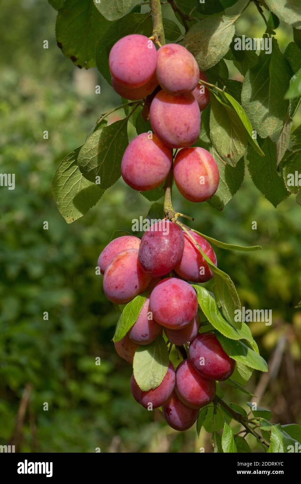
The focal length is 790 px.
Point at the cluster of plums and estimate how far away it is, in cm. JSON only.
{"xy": [167, 314], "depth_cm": 60.3}
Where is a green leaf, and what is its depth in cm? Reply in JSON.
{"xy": [267, 91], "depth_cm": 66.5}
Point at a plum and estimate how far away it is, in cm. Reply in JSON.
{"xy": [146, 162], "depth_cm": 62.0}
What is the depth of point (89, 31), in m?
0.833
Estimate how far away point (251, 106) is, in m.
0.667
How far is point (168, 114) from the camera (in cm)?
61.1
